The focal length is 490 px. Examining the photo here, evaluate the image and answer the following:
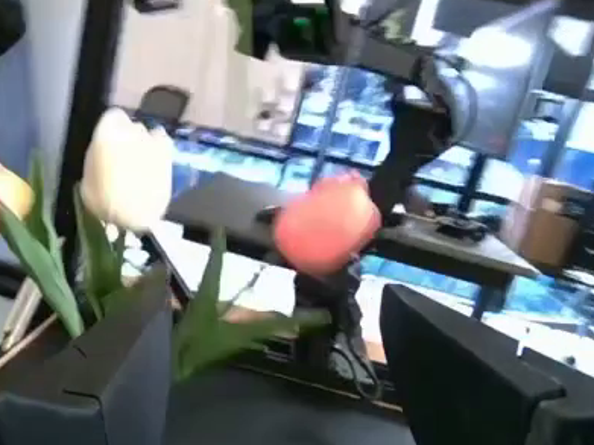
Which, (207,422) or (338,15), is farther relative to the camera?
(207,422)

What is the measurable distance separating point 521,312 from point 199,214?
3.070 m

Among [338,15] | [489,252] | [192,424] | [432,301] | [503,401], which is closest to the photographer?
[503,401]

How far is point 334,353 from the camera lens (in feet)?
2.198

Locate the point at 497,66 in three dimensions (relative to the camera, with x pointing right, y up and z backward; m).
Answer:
(0.441, 0.348, -1.141)

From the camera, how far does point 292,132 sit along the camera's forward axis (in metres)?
3.186

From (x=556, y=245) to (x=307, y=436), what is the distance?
79.10 inches

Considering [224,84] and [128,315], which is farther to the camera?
[224,84]

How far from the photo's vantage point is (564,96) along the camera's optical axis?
3397mm

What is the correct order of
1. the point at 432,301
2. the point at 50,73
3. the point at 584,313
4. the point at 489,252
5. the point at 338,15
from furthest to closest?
the point at 584,313 > the point at 50,73 > the point at 489,252 > the point at 338,15 > the point at 432,301

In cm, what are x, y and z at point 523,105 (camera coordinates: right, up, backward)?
(43.1, 22.5, -99.3)

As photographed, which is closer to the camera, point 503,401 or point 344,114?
point 503,401

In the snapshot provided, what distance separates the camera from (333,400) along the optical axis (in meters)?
0.631

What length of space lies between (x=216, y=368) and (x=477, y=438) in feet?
1.917

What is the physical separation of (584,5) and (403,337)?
12.819 feet

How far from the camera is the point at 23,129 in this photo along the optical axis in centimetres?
296.1

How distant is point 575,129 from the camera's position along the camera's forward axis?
342.6cm

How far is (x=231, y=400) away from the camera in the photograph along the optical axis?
0.569 meters

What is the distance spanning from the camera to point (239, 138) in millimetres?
3208

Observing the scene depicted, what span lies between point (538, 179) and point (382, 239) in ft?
5.058

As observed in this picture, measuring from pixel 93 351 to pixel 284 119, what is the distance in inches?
125.21

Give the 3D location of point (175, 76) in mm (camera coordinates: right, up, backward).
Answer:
(-786, 939, -3116)

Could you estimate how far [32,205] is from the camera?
0.256 m
